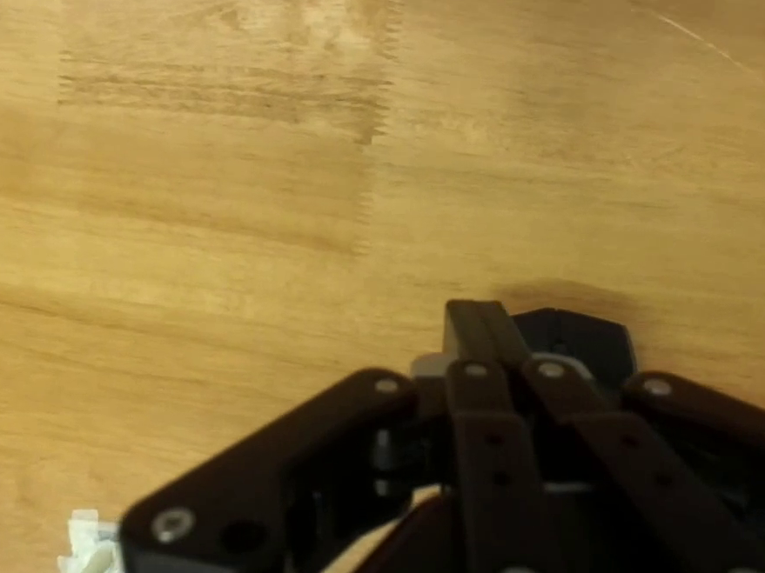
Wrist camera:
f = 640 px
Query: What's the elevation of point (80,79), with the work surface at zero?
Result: It's 0.0 inches up.
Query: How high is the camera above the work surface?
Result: The camera is at 10.2 inches.
